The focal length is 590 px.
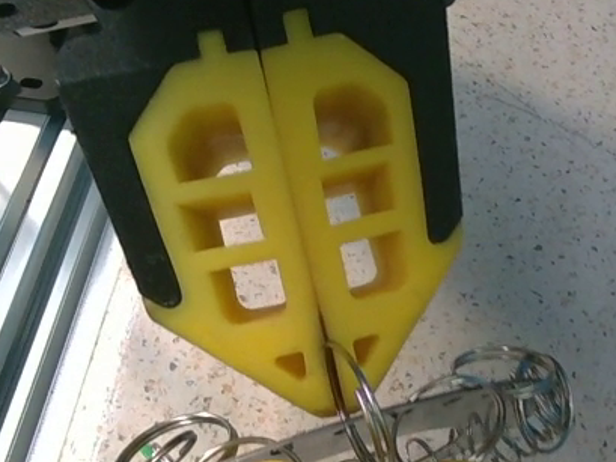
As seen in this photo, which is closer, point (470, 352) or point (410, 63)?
point (410, 63)

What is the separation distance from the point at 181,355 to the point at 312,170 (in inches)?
7.03

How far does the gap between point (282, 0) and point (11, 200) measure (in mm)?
244

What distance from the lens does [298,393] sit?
0.100 metres

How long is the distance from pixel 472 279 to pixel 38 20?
21.2 centimetres

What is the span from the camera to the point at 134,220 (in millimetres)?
89

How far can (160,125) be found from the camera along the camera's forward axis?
0.085 m

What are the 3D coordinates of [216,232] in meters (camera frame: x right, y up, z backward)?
(-0.015, 0.000, -0.097)

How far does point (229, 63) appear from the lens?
84mm

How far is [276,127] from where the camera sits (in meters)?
0.087

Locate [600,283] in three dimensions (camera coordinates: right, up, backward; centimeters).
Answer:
(13.9, -2.5, -26.9)

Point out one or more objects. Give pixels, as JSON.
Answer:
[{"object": "band", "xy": [433, 414]}]

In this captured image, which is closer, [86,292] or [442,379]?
[442,379]

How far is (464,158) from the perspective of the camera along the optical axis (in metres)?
0.304

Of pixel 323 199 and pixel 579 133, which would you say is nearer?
pixel 323 199

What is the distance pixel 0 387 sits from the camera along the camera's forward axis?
24.3 centimetres

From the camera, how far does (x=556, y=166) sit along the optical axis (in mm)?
303
